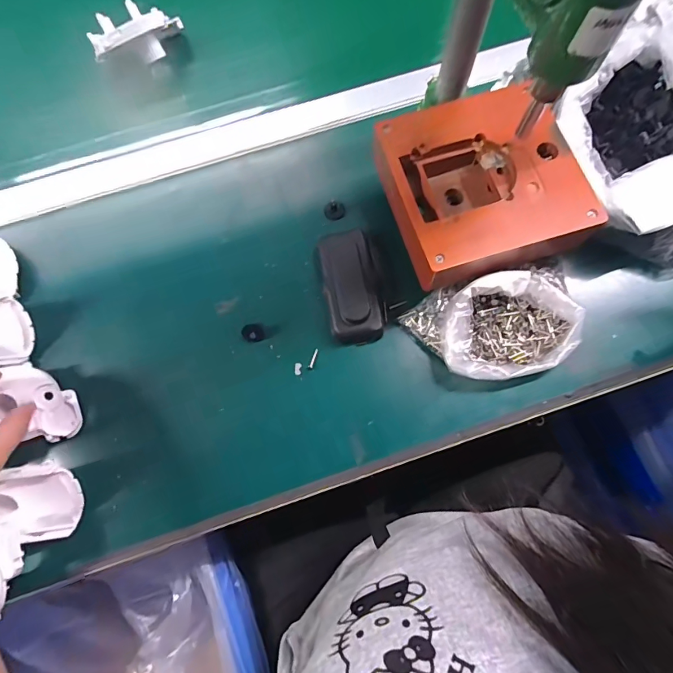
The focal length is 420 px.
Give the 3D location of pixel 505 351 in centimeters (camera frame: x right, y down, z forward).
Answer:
(14.9, 1.3, 37.1)

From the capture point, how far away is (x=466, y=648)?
225 millimetres

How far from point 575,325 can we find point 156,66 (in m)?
0.52

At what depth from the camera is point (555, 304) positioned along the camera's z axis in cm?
36.4

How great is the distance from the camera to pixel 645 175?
0.36 m

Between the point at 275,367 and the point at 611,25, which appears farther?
the point at 275,367

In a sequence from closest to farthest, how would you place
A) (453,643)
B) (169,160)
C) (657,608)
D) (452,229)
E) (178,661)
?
(657,608)
(453,643)
(452,229)
(169,160)
(178,661)

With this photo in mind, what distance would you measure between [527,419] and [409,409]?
4.02 inches

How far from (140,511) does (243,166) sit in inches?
13.74

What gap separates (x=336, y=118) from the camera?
0.45 metres

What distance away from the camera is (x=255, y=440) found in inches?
14.59

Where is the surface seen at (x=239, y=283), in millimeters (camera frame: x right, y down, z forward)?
(-95, -52, 409)

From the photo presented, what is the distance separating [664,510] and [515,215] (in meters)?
0.56

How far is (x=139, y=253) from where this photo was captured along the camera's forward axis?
1.384 feet

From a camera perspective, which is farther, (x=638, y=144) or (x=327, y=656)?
(x=638, y=144)

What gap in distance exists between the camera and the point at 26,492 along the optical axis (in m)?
0.33

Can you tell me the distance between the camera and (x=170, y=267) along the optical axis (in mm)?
418

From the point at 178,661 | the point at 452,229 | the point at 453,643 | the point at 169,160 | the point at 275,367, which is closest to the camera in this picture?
the point at 453,643

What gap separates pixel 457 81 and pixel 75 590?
2.384 ft

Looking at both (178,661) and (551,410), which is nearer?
(551,410)

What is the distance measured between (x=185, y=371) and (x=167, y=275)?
0.10m

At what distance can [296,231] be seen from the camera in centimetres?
42.5

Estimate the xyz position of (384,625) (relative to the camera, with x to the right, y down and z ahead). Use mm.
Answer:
(28, 165, 239)
